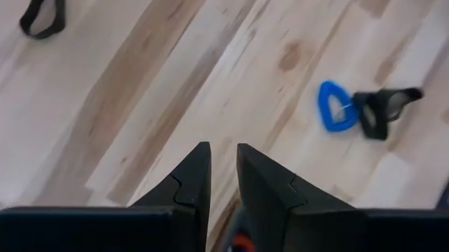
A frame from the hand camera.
Distance from the claw tips to the small dark clip at (380, 106) is estimated at 9.8 inches.
